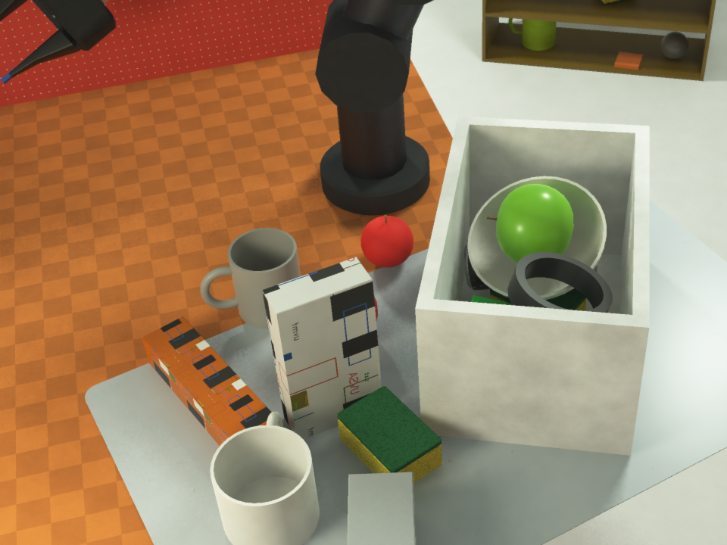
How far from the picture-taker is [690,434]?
1.073m

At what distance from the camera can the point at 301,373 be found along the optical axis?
104.0 cm

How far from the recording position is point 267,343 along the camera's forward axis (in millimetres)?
1203

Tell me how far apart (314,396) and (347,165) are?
38.2cm

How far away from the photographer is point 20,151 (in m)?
1.510

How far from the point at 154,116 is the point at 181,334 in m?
0.488

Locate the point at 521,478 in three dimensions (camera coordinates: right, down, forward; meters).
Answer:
(0.148, 0.193, 1.047)

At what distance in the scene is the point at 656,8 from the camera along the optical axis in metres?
2.735

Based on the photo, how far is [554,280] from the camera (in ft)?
3.701

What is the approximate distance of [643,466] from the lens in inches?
41.25

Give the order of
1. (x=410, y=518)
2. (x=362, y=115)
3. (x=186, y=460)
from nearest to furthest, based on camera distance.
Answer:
(x=410, y=518) → (x=186, y=460) → (x=362, y=115)

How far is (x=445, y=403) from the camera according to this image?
1058mm

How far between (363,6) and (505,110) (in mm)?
1533

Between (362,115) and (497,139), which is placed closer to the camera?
(497,139)

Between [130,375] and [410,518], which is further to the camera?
[130,375]

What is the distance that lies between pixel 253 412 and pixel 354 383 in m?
0.102

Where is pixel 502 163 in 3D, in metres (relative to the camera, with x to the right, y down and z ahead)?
(0.151, -0.119, 1.212)
